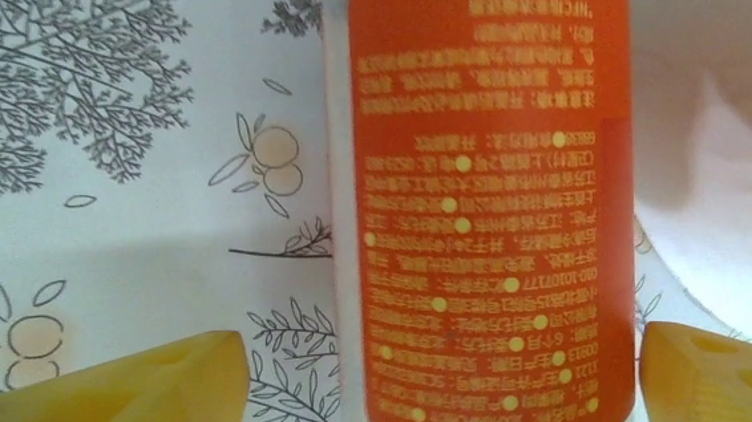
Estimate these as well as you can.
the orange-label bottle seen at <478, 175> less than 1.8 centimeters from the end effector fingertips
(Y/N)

N.

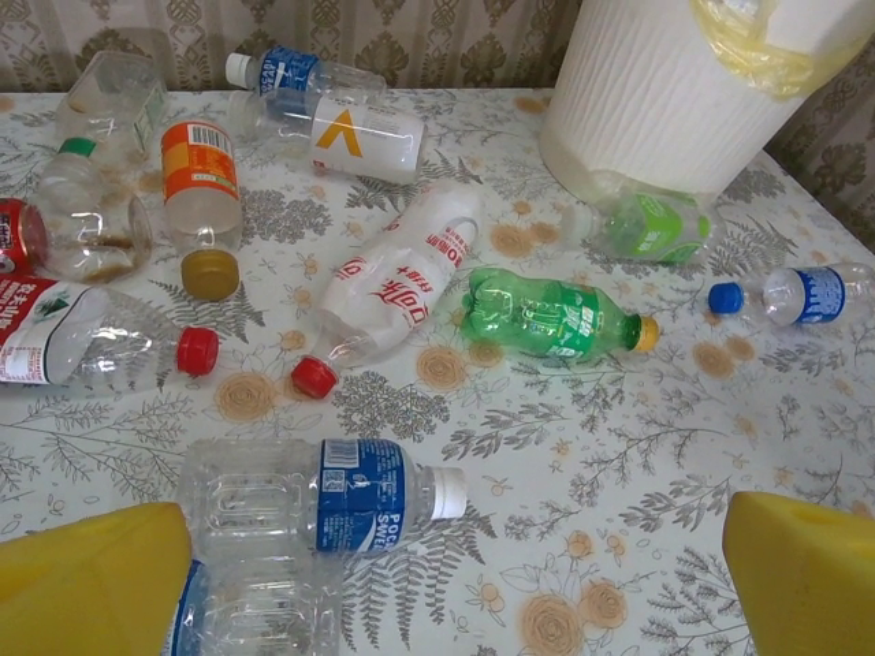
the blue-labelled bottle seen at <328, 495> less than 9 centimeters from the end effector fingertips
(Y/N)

N.

